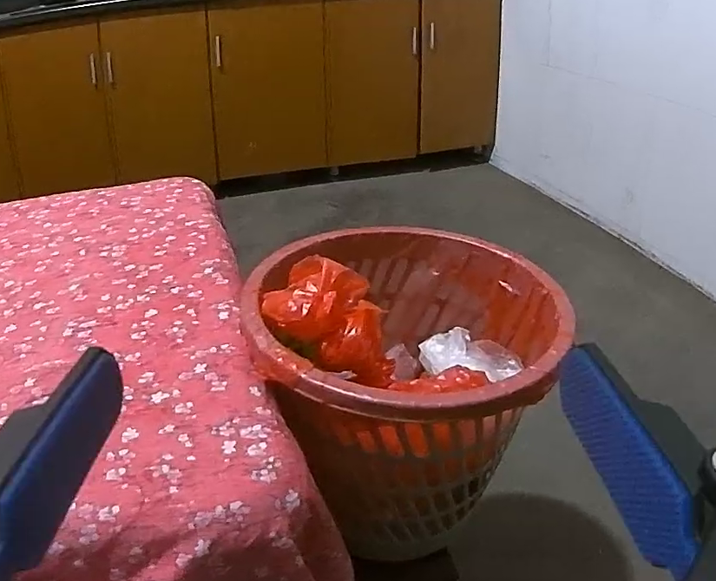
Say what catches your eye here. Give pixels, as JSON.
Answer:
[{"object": "red plastic basket", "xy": [551, 334]}, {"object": "clear white plastic bag", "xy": [464, 355]}]

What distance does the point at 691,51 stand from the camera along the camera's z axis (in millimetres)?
1129

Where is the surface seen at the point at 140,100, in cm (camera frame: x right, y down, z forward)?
(-74.7, -63.1, 162.6)

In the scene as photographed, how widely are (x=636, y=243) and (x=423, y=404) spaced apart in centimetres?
148.3

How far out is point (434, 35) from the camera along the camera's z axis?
72.52 inches

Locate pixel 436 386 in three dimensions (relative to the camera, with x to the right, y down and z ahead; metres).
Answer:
(0.055, 0.068, 0.368)

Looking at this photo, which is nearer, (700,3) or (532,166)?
(700,3)

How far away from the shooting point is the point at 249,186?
1998 mm

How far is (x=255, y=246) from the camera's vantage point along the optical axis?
1.606 meters

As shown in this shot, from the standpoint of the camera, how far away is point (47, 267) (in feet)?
1.571

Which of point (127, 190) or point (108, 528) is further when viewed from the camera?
point (127, 190)

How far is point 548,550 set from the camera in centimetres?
71.5

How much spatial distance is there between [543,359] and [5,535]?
1.191 ft

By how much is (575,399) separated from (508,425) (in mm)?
313

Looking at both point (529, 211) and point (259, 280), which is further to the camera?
point (529, 211)

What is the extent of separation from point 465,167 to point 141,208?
1.775 m

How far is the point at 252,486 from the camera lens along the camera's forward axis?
0.917ft

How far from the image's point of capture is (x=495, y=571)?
0.693 metres
